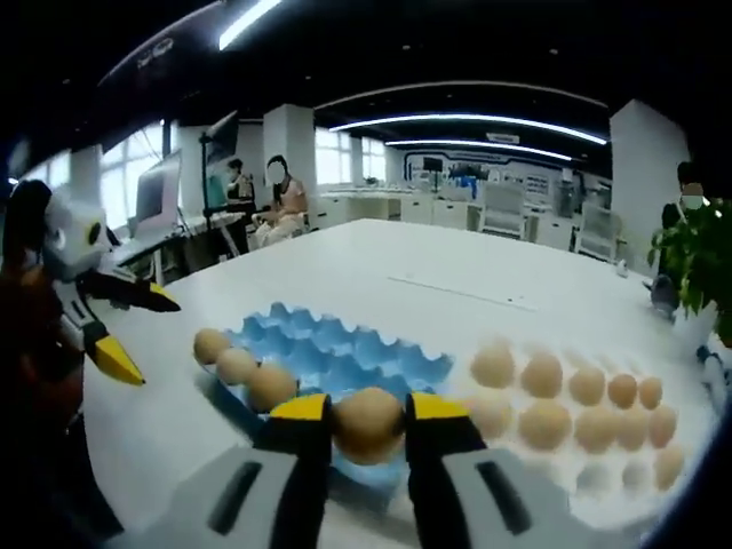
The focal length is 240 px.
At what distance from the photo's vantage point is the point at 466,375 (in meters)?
0.184

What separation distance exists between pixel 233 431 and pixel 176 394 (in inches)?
3.78

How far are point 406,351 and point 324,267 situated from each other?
0.356 m

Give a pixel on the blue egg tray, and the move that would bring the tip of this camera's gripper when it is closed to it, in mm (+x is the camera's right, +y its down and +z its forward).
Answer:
(344, 360), offset (-33, 15, 81)

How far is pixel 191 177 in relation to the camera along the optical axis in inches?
122.41

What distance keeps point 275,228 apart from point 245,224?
0.411 m

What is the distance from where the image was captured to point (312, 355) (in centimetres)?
22.6

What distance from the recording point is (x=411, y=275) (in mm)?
486

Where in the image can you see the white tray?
[595, 486]

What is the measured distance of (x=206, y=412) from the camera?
16.9 centimetres

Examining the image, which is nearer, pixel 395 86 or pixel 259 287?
pixel 259 287

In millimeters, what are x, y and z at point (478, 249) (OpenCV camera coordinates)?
(328, -100, 663)

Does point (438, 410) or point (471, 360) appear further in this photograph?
point (471, 360)

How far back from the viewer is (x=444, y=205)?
237.5cm

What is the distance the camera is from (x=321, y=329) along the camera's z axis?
26.8cm

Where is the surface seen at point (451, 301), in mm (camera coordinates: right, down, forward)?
(135, 30, 378)

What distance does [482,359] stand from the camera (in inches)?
7.35

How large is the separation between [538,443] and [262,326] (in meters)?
0.300
